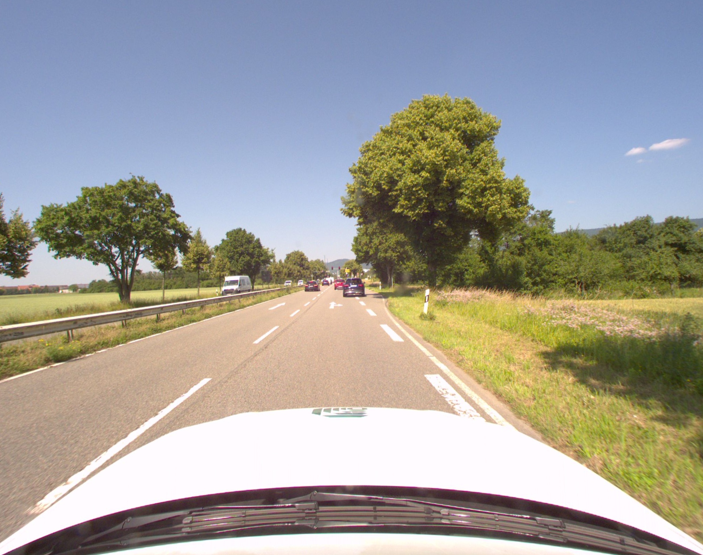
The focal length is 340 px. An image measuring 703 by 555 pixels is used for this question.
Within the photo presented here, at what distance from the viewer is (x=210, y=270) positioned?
60536 mm

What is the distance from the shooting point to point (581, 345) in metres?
6.24

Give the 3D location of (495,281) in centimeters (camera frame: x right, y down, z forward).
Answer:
(1227, 32, 2992)

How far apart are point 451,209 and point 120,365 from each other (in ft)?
70.1

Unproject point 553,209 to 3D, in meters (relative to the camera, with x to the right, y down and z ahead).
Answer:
(24.45, -8.16, 42.81)

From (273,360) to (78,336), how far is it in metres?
5.53

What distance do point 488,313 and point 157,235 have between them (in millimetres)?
27602

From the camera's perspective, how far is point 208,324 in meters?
12.2

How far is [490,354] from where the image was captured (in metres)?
6.61

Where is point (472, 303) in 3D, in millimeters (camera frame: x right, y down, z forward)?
(4818, 1042, 13955)

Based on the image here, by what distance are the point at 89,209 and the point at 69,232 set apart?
240 cm

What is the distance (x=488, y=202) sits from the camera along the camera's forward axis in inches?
807

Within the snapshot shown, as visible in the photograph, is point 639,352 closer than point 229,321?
Yes

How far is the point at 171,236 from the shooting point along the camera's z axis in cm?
3114

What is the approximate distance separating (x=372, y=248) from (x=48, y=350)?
138ft

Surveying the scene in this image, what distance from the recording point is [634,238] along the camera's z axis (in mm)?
39620

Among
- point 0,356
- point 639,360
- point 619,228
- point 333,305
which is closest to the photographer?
point 639,360

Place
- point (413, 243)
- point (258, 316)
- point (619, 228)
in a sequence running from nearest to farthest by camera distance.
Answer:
point (258, 316) < point (413, 243) < point (619, 228)

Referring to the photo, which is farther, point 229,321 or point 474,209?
point 474,209

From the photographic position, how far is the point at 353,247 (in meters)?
58.9

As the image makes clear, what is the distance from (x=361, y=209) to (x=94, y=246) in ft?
83.6

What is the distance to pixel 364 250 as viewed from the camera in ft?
179

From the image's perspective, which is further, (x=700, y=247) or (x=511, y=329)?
(x=700, y=247)
